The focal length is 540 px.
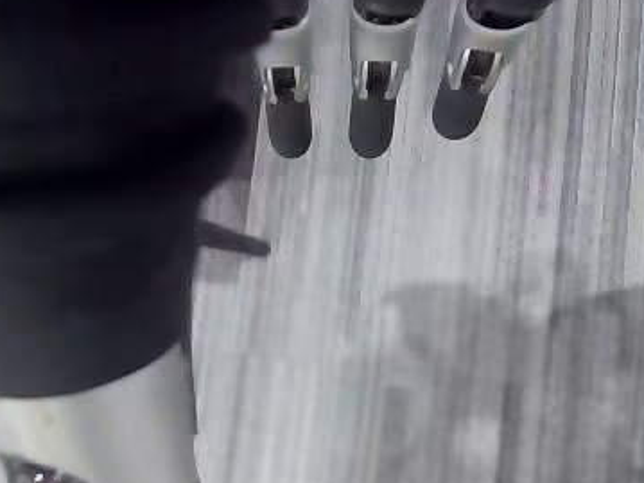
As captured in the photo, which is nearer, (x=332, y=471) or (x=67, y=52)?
(x=67, y=52)

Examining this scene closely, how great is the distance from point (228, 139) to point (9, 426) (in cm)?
4.8

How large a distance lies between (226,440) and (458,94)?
606 millimetres

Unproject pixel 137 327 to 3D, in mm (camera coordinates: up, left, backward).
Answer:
(-12, 25, -71)

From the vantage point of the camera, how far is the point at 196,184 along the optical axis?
6.1cm

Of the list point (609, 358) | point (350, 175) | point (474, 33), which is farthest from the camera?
point (350, 175)

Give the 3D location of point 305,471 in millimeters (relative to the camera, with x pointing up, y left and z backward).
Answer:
(-274, 19, -624)

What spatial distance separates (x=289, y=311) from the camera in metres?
0.672

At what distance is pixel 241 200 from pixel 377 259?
205 mm

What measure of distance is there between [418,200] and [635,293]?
0.246 m

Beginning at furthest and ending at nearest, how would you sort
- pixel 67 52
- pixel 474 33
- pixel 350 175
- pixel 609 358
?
pixel 350 175 > pixel 609 358 > pixel 474 33 > pixel 67 52

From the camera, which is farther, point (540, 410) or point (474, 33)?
point (540, 410)

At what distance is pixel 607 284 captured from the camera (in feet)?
1.846

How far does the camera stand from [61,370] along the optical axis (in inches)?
2.71

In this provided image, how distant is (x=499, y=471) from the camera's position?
0.558m

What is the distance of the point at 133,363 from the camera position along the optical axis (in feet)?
0.241

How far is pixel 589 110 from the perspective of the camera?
0.609 m

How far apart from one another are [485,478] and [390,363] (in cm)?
15.7

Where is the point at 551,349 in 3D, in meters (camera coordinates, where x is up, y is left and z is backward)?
(-0.114, -0.241, -0.567)

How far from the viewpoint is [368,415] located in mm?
615

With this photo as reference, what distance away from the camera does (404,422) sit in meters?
0.601

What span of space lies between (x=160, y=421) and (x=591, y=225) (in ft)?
1.937

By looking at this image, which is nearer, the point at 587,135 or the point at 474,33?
the point at 474,33
